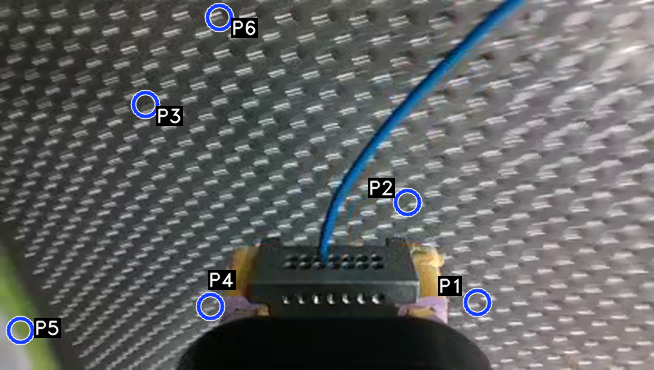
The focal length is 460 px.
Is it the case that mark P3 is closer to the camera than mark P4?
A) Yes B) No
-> A
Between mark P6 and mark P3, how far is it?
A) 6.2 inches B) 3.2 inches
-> B
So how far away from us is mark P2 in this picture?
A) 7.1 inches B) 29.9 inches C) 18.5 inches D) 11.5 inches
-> D
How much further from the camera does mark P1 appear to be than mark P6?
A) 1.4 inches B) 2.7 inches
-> B
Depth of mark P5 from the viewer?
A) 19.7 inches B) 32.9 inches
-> A
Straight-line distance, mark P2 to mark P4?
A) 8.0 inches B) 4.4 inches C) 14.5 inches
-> A
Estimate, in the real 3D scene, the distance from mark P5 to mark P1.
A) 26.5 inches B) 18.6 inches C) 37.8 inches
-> B
